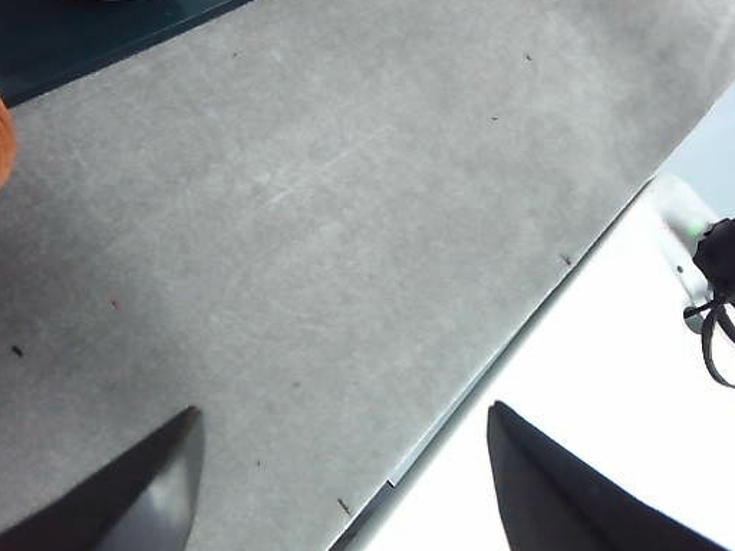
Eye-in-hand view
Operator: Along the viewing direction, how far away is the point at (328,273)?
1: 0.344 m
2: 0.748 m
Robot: 1: 0.344 m
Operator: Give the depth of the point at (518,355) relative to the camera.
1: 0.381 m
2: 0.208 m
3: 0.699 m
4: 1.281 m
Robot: 1: 0.381 m
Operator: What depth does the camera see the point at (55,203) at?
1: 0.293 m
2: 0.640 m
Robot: 1: 0.293 m
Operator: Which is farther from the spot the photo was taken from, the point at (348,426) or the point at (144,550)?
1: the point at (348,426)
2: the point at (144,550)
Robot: 1: the point at (348,426)
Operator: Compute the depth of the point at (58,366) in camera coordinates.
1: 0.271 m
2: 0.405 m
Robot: 1: 0.271 m
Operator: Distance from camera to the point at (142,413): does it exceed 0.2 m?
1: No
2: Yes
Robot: 2: Yes
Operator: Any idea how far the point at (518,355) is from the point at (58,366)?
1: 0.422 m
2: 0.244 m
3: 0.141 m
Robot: 2: 0.244 m
